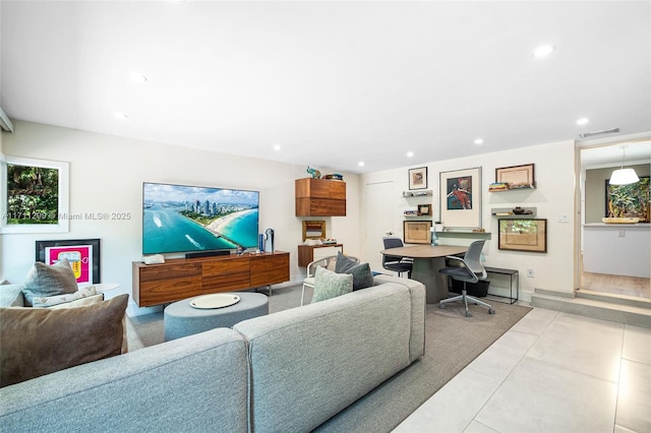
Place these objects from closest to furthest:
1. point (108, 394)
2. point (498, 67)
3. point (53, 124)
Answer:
point (108, 394), point (498, 67), point (53, 124)

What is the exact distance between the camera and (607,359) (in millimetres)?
2439

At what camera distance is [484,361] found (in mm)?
2420

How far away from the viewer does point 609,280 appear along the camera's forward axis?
4.88m

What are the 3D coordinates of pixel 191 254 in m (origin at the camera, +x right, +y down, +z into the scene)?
(-1.96, 0.56, 4.05)

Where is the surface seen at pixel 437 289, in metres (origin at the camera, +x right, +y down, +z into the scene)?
(1.67, 1.08, 4.11)

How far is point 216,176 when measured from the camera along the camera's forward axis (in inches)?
174

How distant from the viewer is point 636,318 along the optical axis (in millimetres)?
3229

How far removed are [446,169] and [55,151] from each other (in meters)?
5.70

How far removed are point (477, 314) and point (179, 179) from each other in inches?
178

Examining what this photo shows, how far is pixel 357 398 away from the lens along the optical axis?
6.05 feet

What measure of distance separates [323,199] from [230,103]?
3.00m

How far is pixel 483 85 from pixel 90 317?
2.95 meters

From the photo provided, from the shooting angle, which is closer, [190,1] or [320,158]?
[190,1]

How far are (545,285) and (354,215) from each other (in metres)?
3.71

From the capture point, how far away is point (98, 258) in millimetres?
3383

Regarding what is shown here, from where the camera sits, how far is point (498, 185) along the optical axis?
4.39 meters

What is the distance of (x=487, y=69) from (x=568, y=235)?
126 inches

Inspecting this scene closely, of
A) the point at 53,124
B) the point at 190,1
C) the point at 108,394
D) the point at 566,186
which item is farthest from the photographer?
the point at 566,186

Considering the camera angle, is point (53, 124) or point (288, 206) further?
point (288, 206)

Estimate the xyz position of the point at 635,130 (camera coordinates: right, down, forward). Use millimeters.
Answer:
(3760, -1043, 3357)

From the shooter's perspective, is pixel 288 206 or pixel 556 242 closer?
pixel 556 242

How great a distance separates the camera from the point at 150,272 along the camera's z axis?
3338 mm
